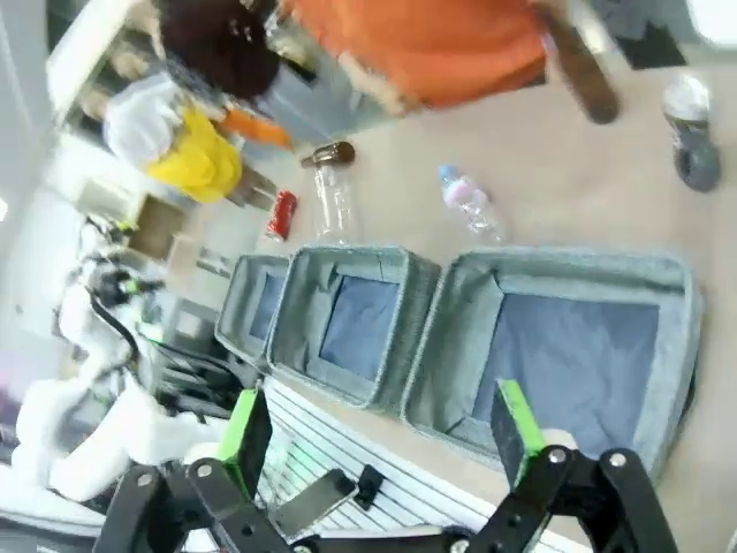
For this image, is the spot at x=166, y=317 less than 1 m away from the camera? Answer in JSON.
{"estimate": false}
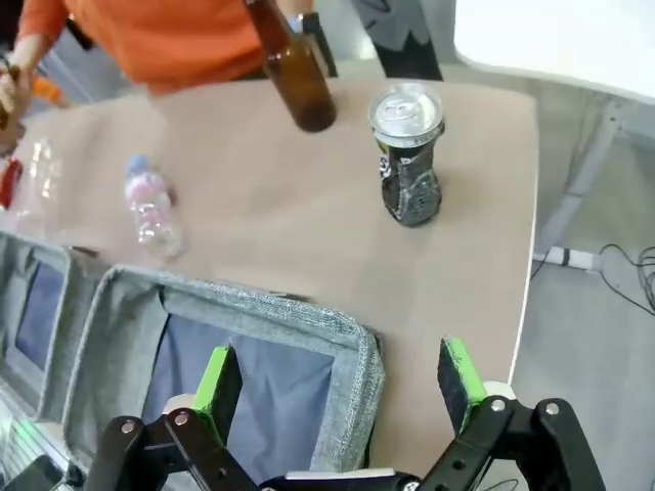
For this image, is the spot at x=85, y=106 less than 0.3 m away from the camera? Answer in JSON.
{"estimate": false}
